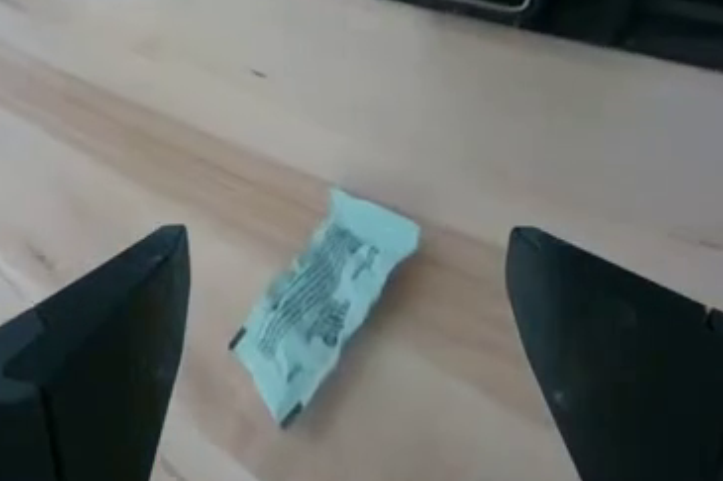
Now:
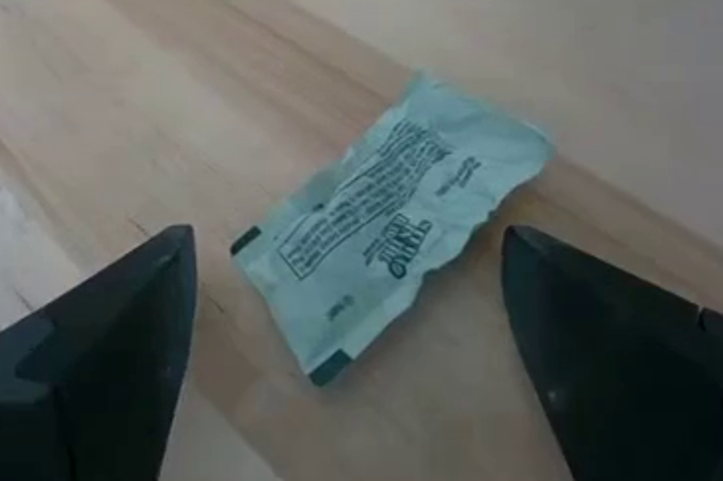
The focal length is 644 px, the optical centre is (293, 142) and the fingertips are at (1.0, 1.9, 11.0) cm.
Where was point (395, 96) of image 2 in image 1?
[326, 209]
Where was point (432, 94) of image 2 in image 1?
[347, 204]
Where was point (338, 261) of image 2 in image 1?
[289, 341]
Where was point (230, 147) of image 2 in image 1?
[224, 272]
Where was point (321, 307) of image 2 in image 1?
[283, 375]
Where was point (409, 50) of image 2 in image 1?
[334, 170]
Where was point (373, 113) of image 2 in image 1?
[313, 225]
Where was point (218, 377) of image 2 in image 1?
[230, 434]
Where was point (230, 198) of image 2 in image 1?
[226, 309]
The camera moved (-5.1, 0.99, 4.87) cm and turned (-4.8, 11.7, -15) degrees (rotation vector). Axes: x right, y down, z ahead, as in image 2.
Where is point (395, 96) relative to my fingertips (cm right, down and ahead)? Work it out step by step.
In image 1: (326, 209)
Lens distortion: small
With the camera's turn undone = (326, 209) rotated by (4.8, -11.7, 15) degrees = (184, 145)
Parallax in x = 184 - 395 = -211 px
Pixels from centre = 184 - 293 = -109 px
Depth = (focal length · move right - pixels from centre · move ahead) / parallax = (644 · (-5.1) - (-109) · 4.87) / (-211) = (-3284.4 - (-530.83)) / (-211) = -2753.57 / (-211) = 13.1 cm
Right of the camera = (x - centre x) · depth / focal length = (395 - 293) · 13.1 / 644 = 2.1 cm
Down from the camera = (y - centre y) · depth / focal length = (96 - 142) · 13.1 / 644 = -0.9 cm
Offset = (right, down, depth) - fingertips = (2.1, -0.9, 13.1) - (1.0, 1.9, 11.0) = (1.1, -2.8, 2.1) cm
Would closing now pinch that exact spot? no
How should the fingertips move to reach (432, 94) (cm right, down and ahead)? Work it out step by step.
In image 1: (347, 204)
Lens distortion: small
With the camera's turn undone = (347, 204) rotated by (4.8, -11.7, 15) degrees = (206, 145)
Parallax in x = 206 - 432 = -226 px
Pixels from centre = 206 - 293 = -87 px
Depth = (focal length · move right - pixels from centre · move ahead) / parallax = (644 · (-5.1) - (-87) · 4.87) / (-226) = (-3284.4 - (-423.69)) / (-226) = -2860.71 / (-226) = 12.7 cm
Right of the camera = (x - centre x) · depth / focal length = (432 - 293) · 12.7 / 644 = 2.7 cm
Down from the camera = (y - centre y) · depth / focal length = (94 - 142) · 12.7 / 644 = -0.9 cm
Offset = (right, down, depth) - fingertips = (2.7, -0.9, 12.7) - (1.0, 1.9, 11.0) = (1.7, -2.8, 1.7) cm
Would closing now pinch that exact spot? no
